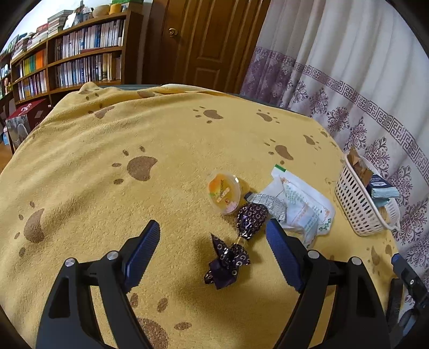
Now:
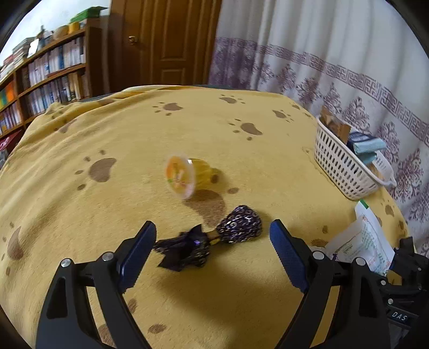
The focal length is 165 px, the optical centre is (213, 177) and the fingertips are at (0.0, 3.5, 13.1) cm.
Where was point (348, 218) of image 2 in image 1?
[352, 252]
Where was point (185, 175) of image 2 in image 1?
[230, 193]
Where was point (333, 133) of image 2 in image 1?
[357, 174]
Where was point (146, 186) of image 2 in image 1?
[187, 194]
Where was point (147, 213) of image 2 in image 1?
[188, 221]
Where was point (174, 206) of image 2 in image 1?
[213, 218]
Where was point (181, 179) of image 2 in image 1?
[225, 196]
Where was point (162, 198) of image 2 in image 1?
[202, 208]
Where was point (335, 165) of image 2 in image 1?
[351, 203]
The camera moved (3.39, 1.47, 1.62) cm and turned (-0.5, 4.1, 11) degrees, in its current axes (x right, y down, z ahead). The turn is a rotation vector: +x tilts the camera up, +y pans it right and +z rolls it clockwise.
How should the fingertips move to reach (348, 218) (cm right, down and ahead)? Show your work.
Match in image 1: (352, 252)
Lens distortion: too large to triangulate
Depth ≈ 17.2 cm
Right of the camera ≈ 19.5 cm
Down from the camera ≈ 6.0 cm
Offset = (right, down, depth) - fingertips = (19.5, 6.0, 17.2) - (0.0, 3.5, 13.1) = (19.5, 2.5, 4.1) cm
Is that point where the fingertips would close? no
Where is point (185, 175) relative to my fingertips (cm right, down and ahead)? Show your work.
Match in image 1: (230, 193)
Lens distortion: small
Without the rotation = (230, 193) rotated by (0.5, -4.1, -11) degrees = (221, 189)
Parallax in x = 221 - 185 = 36 px
Pixels from centre = 221 - 213 = 8 px
Depth = (focal length * move right - pixels from centre * move ahead) / parallax = (165 * 3.39 - 8 * 1.62) / 36 = (559.35 - 12.96) / 36 = 546.39 / 36 = 15.2 cm
Right of the camera = (x - centre x) * depth / focal length = (185 - 213) * 15.2 / 165 = -2.6 cm
Down from the camera = (y - centre y) * depth / focal length = (175 - 177) * 15.2 / 165 = -0.2 cm
Offset = (right, down, depth) - fingertips = (-2.6, -0.2, 15.2) - (0.0, 3.5, 13.1) = (-2.6, -3.7, 2.1) cm
Is that point where the fingertips would close? no
